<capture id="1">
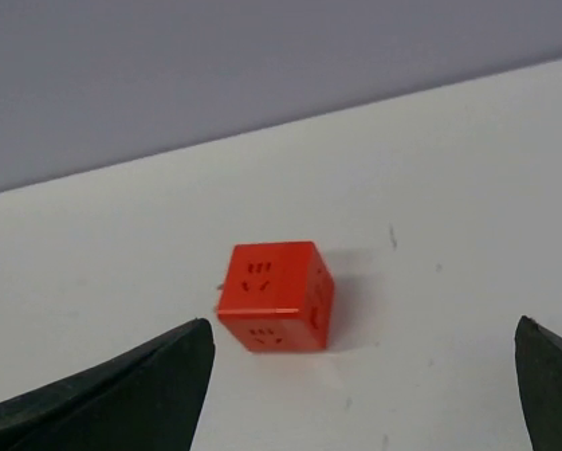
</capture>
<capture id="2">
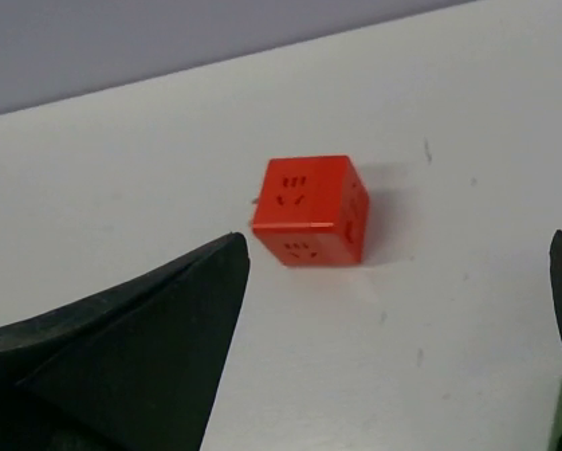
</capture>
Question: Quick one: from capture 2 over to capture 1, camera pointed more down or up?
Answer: Up

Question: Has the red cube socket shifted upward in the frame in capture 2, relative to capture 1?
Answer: Yes

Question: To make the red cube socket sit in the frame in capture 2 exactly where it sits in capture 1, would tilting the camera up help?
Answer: Yes

